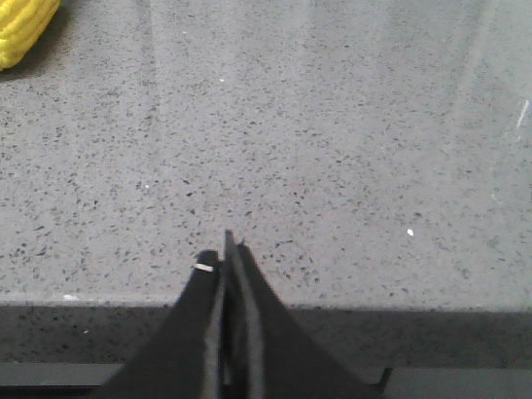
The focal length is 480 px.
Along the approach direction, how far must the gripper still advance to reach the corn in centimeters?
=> 19.2
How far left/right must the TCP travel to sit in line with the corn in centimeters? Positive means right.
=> -12.9
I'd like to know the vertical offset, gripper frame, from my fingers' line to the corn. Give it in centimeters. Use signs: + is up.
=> 5.1
